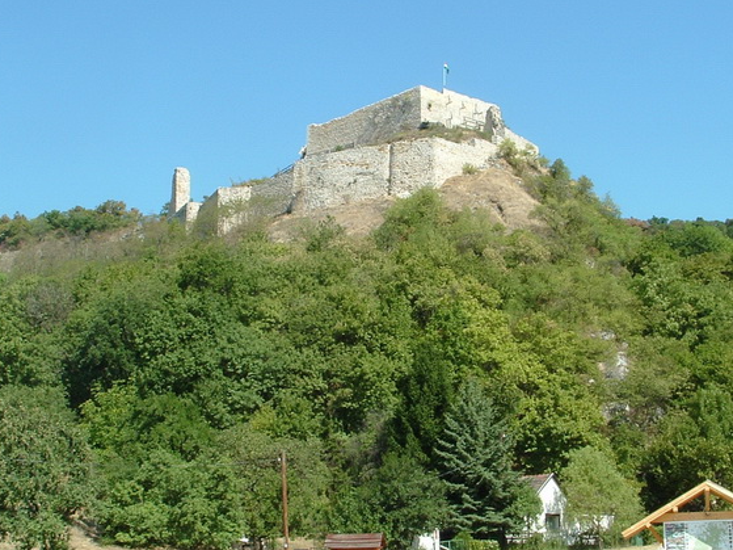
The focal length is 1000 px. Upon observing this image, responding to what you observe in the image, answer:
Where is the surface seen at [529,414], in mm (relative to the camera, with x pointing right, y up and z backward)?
(6447, -5509, -39534)

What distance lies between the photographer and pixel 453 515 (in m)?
34.7

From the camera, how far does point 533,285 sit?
163ft

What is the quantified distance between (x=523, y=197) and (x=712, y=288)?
12.8m

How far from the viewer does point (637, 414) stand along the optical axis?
43574 millimetres

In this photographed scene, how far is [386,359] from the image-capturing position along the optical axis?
43.4 metres

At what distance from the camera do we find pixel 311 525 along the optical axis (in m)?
35.7

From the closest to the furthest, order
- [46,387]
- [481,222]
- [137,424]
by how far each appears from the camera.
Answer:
[137,424]
[46,387]
[481,222]

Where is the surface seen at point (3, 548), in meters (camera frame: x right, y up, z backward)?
(-12.39, -9.29, -33.84)

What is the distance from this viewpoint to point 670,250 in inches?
2453

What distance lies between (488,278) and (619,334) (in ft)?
22.6

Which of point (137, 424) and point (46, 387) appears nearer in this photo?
point (137, 424)

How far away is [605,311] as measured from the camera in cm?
4958

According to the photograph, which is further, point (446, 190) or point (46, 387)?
point (446, 190)

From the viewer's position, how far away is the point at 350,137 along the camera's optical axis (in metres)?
68.0

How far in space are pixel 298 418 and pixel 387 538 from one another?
8892 mm

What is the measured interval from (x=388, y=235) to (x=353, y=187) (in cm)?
858

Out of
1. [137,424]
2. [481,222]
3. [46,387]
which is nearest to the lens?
[137,424]

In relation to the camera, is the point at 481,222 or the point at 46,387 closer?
the point at 46,387

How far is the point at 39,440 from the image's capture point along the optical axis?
3192cm

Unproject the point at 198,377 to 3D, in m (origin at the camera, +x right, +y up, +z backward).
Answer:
(-7.19, -4.38, -42.78)

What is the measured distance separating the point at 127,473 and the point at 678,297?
30.4 metres

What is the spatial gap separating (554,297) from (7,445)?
2699 centimetres
